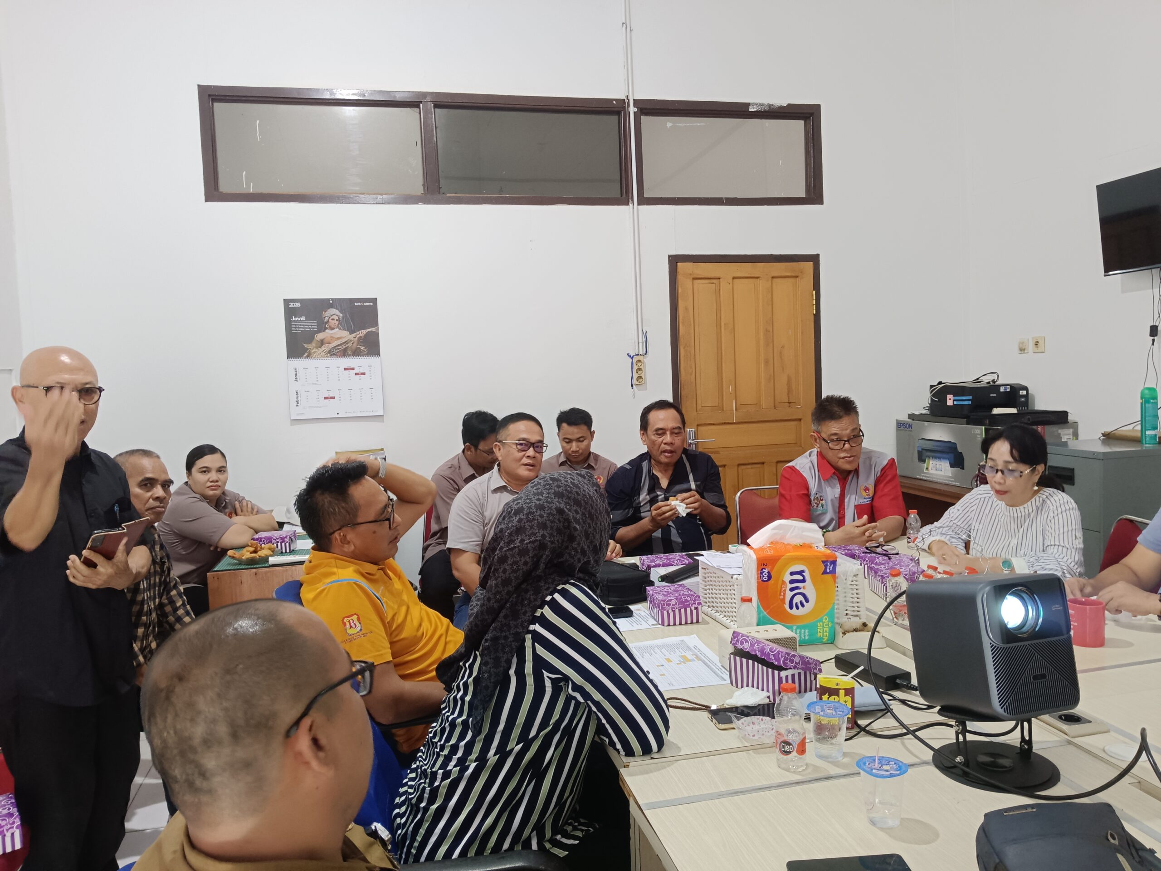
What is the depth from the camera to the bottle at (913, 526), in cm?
283.2
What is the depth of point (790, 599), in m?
1.886
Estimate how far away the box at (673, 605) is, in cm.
226.6
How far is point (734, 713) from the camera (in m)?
1.491
